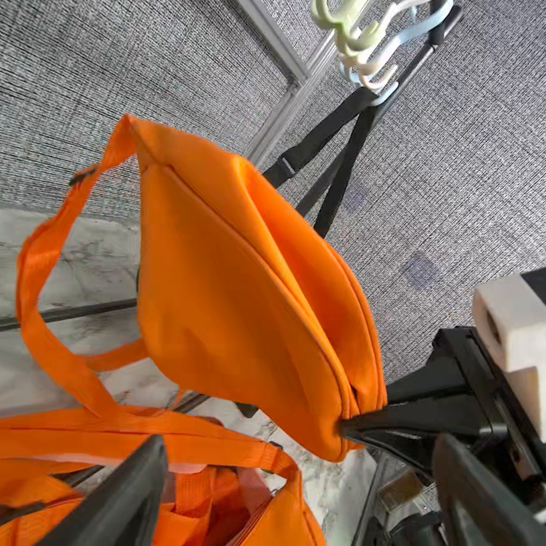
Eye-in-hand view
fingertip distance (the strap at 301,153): 33.8 cm
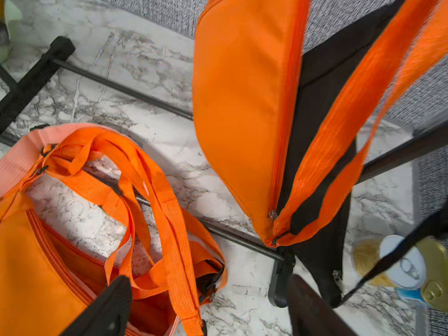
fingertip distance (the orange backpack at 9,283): 30.1 cm
